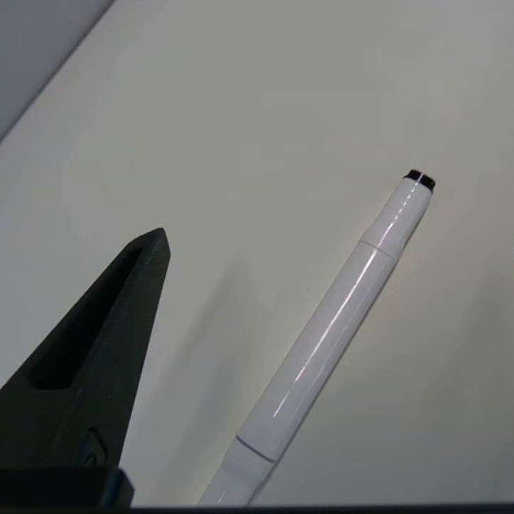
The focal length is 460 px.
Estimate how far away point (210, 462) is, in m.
0.168
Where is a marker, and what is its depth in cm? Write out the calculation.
Location: (343, 314)
Opposite edges: (300, 332), (340, 357)
Span in the image = √((340 - 300)² + (357 - 332)²) = 47 px
True span ≈ 1.8 cm
Distance = focal length · true span / span in the image = 460 · 1.8 / 47 = 17.6 cm
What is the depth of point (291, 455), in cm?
16.8
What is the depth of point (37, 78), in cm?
21.2
